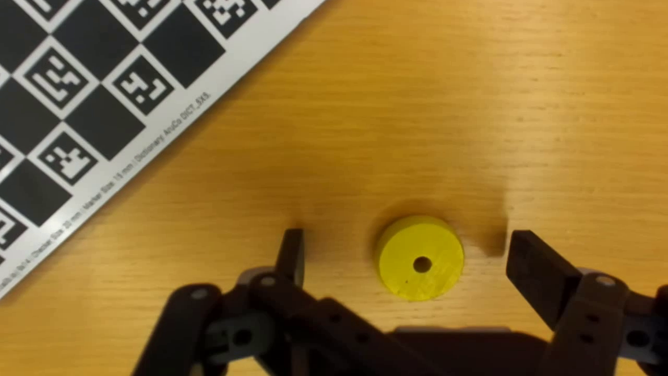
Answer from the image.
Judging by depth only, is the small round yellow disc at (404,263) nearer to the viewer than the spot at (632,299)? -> no
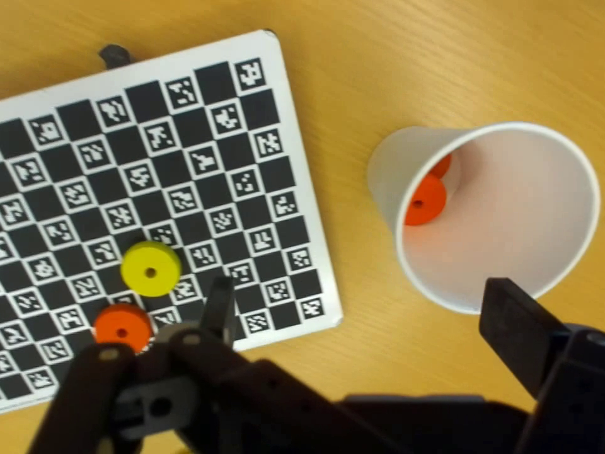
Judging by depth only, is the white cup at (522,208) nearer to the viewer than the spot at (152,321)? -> yes
